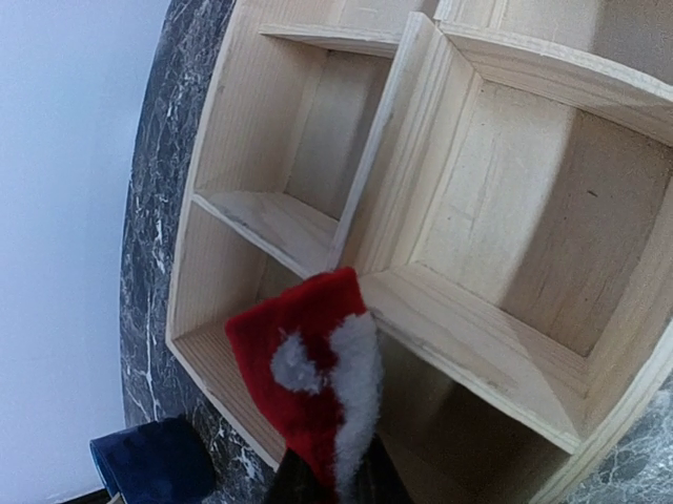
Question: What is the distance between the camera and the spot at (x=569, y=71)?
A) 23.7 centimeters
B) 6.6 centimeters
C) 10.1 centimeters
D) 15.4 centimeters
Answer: B) 6.6 centimeters

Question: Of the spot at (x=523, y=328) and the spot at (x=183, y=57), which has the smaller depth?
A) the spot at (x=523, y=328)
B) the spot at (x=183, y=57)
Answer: A) the spot at (x=523, y=328)

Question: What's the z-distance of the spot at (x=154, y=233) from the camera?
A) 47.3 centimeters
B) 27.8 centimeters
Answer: B) 27.8 centimeters

